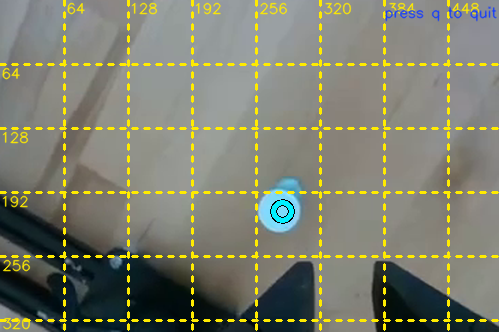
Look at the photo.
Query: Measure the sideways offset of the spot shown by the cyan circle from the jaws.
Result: Left 2.0 centimetres
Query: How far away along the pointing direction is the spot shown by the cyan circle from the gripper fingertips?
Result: About 16.7 centimetres
